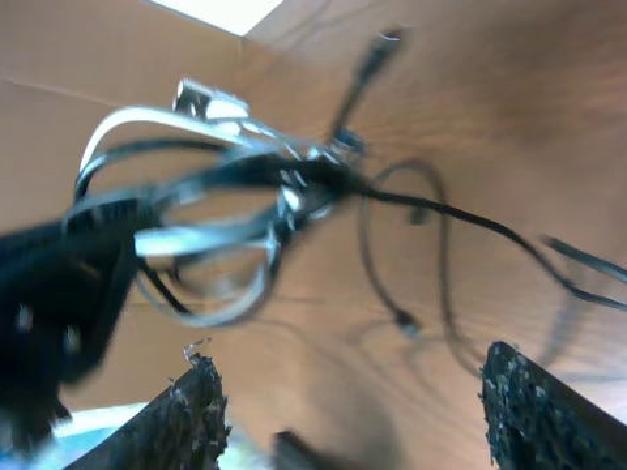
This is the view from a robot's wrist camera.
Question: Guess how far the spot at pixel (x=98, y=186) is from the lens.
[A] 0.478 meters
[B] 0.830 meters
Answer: B

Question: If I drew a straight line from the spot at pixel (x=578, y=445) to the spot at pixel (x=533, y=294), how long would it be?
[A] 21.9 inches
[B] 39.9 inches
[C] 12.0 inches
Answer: C

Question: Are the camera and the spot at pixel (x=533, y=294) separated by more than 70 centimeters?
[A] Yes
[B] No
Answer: B

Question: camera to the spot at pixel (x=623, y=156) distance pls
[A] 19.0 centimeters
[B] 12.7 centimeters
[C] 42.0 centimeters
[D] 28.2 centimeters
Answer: D

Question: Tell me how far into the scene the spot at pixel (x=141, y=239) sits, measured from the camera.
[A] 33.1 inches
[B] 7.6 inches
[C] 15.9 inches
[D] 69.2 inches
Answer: B

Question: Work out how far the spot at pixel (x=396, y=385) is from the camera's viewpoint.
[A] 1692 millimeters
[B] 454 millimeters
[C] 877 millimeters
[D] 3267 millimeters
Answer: B

